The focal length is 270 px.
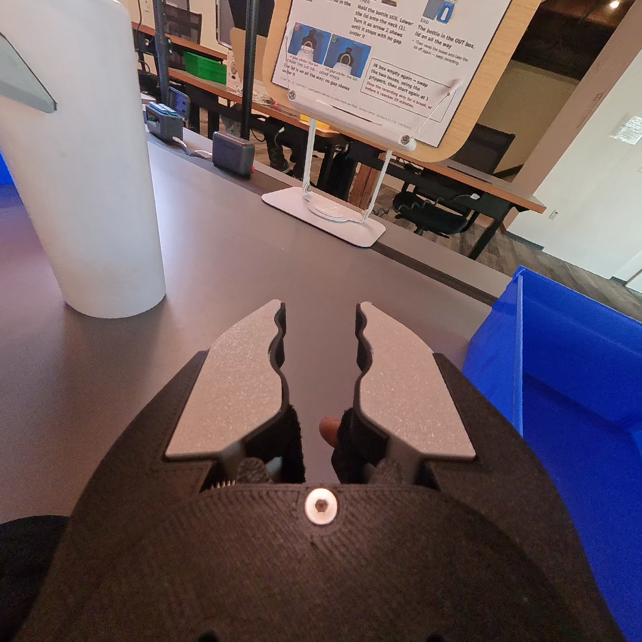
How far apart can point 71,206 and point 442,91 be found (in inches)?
17.76

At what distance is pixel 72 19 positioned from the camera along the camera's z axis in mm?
116

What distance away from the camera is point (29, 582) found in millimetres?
102

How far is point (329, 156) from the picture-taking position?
1893 millimetres

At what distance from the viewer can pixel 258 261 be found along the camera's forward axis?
34.2 centimetres

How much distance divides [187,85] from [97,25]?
245.4 cm

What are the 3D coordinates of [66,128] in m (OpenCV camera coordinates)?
(-0.128, -0.097, 0.135)

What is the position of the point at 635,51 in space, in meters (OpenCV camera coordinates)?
(3.275, -2.808, 2.805)

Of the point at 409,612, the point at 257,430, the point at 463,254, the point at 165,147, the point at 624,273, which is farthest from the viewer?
the point at 624,273

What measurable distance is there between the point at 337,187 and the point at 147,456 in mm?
2321

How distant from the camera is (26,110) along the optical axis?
127 mm

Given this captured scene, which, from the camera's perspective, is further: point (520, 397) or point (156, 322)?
point (156, 322)

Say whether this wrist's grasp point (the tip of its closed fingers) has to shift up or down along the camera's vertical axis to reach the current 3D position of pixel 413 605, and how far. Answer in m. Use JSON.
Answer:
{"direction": "down", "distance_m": 0.050}

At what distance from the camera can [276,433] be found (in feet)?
0.238

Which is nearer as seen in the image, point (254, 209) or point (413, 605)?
point (413, 605)

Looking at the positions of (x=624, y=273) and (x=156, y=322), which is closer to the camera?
(x=156, y=322)

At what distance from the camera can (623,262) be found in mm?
3549

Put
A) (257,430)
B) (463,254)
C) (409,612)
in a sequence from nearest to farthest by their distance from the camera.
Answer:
1. (409,612)
2. (257,430)
3. (463,254)

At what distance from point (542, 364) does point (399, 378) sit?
32.7 cm

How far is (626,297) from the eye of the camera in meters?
3.286

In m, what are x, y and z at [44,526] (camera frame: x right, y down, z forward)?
(-0.119, 0.089, 0.116)

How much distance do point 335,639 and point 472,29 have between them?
545 mm

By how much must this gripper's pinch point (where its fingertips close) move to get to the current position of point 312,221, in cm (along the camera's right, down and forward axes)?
(-1.4, -16.9, 33.5)

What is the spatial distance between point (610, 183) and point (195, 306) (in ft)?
16.368

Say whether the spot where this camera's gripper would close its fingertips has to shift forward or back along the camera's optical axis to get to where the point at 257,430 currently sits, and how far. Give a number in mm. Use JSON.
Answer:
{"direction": "back", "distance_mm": 77}

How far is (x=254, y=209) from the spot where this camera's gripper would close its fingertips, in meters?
0.381

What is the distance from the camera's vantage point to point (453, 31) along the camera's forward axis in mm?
346
